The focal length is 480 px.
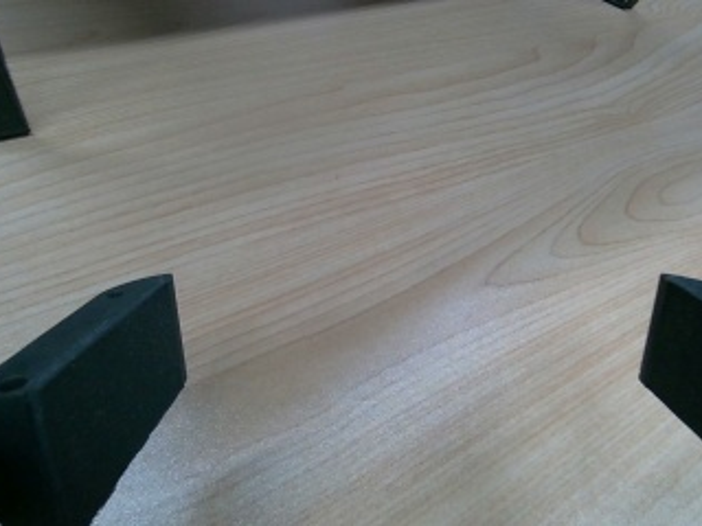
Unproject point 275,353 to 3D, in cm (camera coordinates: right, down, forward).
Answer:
(-2.5, 3.1, 16.1)

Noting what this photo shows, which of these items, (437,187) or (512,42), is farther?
(512,42)

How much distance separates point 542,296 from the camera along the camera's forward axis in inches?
7.45

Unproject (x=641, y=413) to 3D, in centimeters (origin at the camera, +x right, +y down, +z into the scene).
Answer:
(9.9, 5.1, 15.8)

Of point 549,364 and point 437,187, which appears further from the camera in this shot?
point 437,187

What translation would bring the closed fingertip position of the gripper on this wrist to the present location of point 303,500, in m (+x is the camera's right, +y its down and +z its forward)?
(-0.026, 0.058, 0.018)

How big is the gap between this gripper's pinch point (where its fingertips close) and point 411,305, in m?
0.068

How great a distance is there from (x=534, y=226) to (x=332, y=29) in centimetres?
22.0

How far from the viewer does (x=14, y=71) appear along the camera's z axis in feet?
0.848

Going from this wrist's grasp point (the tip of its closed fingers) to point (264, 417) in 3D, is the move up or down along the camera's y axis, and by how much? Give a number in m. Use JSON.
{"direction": "down", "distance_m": 0.039}

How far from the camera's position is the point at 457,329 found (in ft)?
0.572

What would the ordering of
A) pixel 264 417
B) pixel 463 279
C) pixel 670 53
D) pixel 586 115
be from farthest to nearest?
pixel 670 53
pixel 586 115
pixel 463 279
pixel 264 417

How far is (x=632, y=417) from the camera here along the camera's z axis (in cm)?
15.7

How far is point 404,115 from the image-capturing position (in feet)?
0.886

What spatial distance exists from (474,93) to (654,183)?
0.116 metres

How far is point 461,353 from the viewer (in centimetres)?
16.8

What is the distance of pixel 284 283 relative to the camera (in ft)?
0.593

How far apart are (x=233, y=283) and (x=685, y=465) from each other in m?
0.163

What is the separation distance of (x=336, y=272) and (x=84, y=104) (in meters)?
0.165

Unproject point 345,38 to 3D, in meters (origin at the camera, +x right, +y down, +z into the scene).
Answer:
(-0.004, -0.158, 0.334)

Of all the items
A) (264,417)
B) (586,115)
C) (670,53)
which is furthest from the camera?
(670,53)

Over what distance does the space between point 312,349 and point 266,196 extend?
79 millimetres

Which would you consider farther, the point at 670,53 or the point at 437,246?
the point at 670,53

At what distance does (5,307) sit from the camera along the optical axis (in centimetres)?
16.2

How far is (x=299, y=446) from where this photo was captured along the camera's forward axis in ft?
0.463

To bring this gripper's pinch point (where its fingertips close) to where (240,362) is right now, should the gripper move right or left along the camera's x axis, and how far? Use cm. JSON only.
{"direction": "left", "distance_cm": 4.9}

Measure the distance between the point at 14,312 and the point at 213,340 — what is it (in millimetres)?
67
